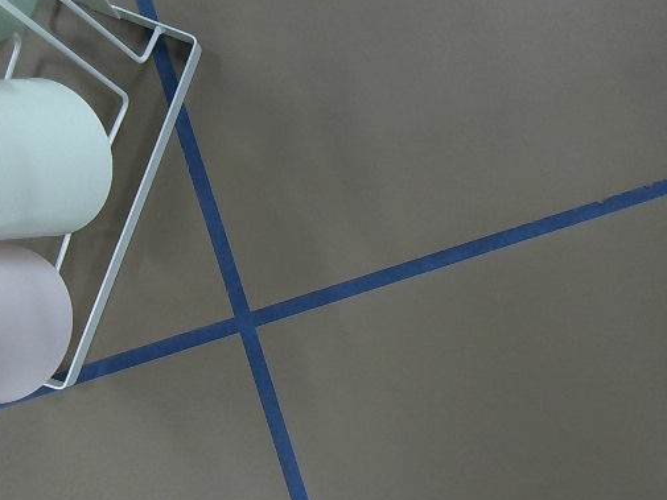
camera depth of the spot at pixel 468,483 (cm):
37.1
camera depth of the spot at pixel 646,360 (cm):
37.5
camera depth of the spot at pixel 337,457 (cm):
37.3
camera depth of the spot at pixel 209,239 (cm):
38.4
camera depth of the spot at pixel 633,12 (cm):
39.2
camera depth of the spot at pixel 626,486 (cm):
37.0
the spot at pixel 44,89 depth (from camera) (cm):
28.5
